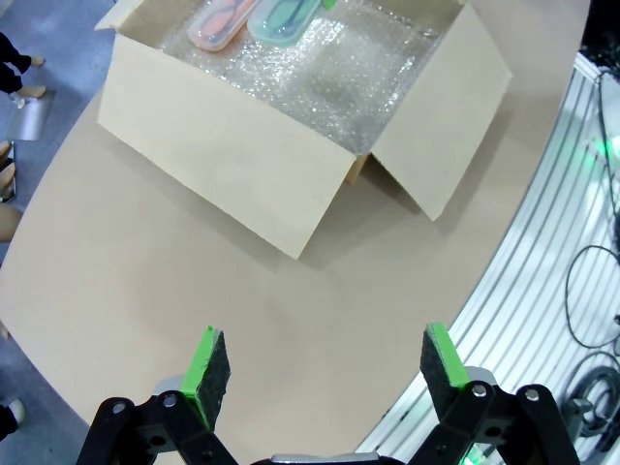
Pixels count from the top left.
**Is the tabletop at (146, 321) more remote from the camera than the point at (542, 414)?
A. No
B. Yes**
B.

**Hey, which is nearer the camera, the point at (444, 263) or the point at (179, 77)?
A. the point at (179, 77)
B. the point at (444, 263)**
A.

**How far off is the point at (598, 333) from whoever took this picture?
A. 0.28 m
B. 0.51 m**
B.

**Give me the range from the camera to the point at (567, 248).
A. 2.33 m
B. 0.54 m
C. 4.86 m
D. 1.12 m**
B.

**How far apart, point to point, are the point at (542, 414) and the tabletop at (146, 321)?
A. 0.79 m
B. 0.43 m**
B.

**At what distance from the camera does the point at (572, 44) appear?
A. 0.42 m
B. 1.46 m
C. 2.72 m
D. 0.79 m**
A.

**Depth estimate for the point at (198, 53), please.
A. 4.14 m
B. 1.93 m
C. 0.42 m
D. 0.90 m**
C.

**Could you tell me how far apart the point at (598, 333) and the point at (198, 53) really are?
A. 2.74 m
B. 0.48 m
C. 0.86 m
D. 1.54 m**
C.

